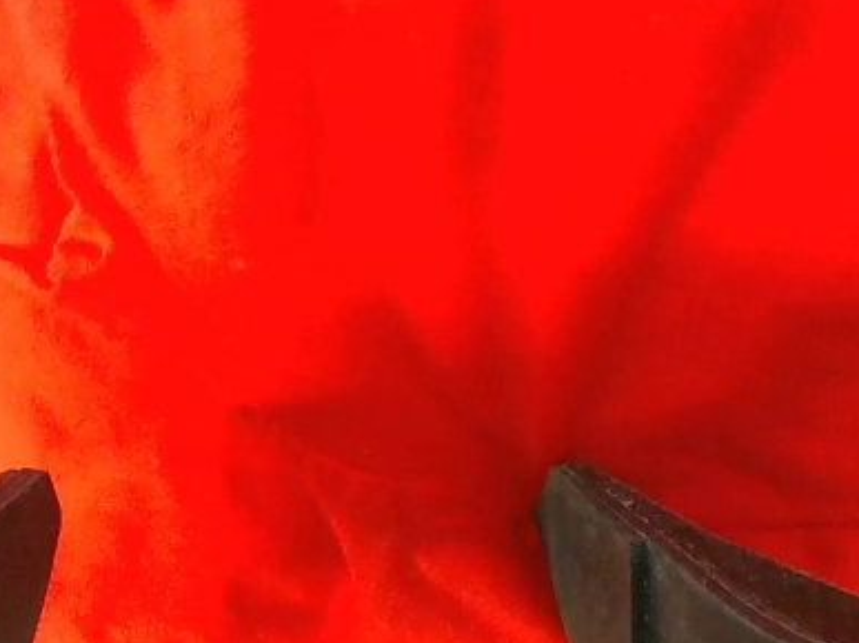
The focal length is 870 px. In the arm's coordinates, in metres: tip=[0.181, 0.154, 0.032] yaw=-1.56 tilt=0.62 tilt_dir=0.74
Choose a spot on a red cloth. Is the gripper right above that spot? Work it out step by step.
Red cloth: at (291, 191)
Where the gripper would land: (331, 453)
Offset right in the picture ~ -0.005 m
Offset up in the picture ~ 0.048 m
Picture right, in the arm's axes = (cos(yaw), sin(yaw)) = (cos(-1.56), sin(-1.56)) = (0.011, -1.000)
Picture up, in the arm's axes = (-sin(yaw), cos(yaw)) = (1.000, 0.011)
Move = offset right * picture right + offset up * picture up = -0.005 * (0.011, -1.000) + 0.048 * (1.000, 0.011) = (0.048, 0.006) m
Target = tip + move = (0.181, 0.154) + (0.048, 0.006) = (0.229, 0.160) m
Distance to move = sqrt(0.048**2 + 0.006**2) = 0.048 m
Lined up (within 0.02 m)? 0.048 >= 0.02, so no
